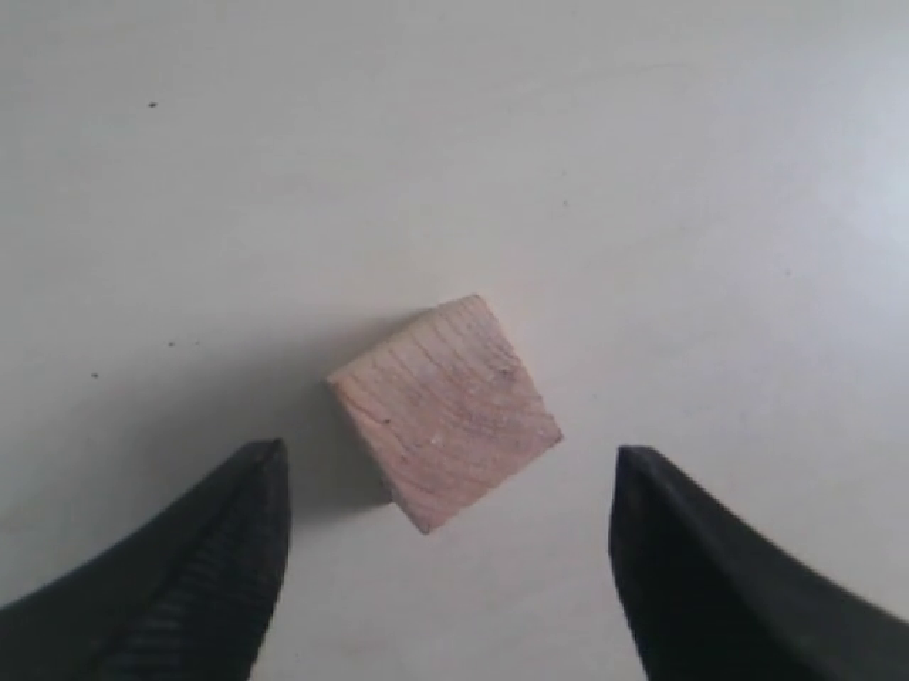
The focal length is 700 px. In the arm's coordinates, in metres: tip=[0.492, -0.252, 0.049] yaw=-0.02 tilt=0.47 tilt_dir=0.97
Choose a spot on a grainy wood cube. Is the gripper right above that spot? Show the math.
Grainy wood cube: pixel (443, 403)
Where the gripper would land: (421, 461)
Offset right in the image ~ 0.006 m
Offset up in the image ~ 0.012 m
Image right, in the arm's axes = (cos(yaw), sin(yaw)) = (cos(-0.02), sin(-0.02)) = (1.000, -0.020)
Image up, in the arm's axes = (-sin(yaw), cos(yaw)) = (0.020, 1.000)
Move = offset right * image right + offset up * image up = 0.006 * (1.000, -0.020) + 0.012 * (0.020, 1.000) = (0.006, 0.012) m
Target = tip + move = (0.492, -0.252) + (0.006, 0.012) = (0.498, -0.240) m
Distance to move = sqrt(0.006**2 + 0.012**2) = 0.013 m
Lined up (within 0.02 m)? 0.013 < 0.02, so yes
